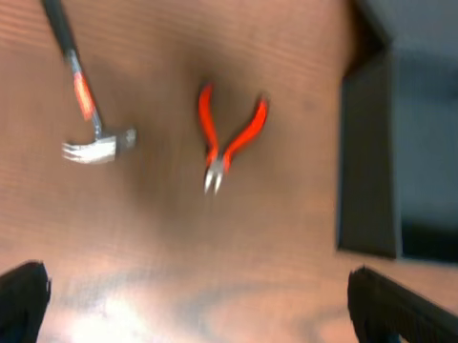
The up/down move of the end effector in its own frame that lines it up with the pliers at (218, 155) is 0.046 m down.
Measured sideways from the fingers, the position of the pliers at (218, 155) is 0.017 m to the right.
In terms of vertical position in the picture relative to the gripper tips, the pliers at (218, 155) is further up.
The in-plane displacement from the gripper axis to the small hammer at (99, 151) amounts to 0.092 m to the left and 0.035 m down.
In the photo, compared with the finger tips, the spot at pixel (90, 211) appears higher.
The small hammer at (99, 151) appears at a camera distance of 0.281 m.
